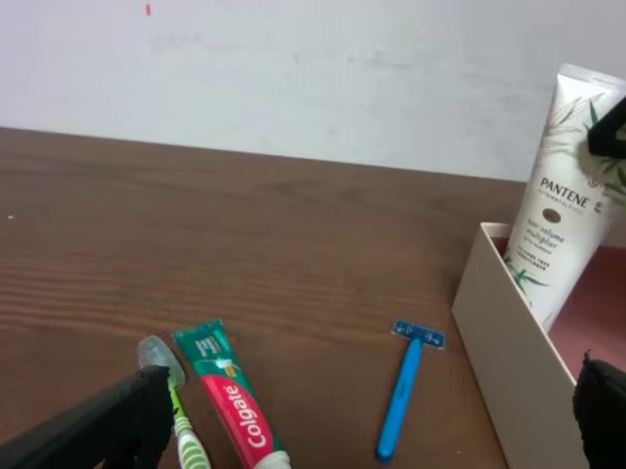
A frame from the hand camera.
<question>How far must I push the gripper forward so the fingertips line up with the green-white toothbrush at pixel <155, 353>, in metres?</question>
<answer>0.130 metres</answer>
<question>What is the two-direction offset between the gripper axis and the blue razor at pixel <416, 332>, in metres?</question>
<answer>0.040 metres right and 0.144 metres down</answer>
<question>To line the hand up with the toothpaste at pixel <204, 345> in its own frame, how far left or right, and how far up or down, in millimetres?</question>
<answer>109 millimetres left and 120 millimetres down</answer>
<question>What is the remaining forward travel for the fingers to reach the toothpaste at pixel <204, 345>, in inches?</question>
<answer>6.0 inches</answer>
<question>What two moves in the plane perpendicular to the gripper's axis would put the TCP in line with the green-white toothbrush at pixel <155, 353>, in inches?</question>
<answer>5.1 inches left and 4.2 inches down</answer>
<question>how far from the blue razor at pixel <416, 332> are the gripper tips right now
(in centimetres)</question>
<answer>24.6 centimetres</answer>
